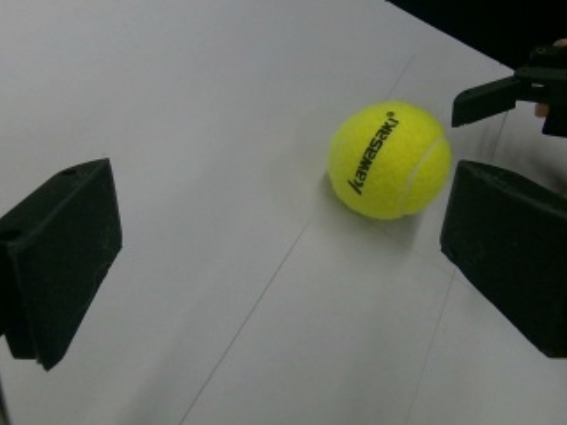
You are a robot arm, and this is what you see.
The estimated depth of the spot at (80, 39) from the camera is 25.3 centimeters.
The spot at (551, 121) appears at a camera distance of 26.6 centimeters.
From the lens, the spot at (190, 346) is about 17.9 centimeters away.
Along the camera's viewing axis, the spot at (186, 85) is 25.9 centimeters out.
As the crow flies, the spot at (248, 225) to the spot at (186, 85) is 11.2 centimeters.
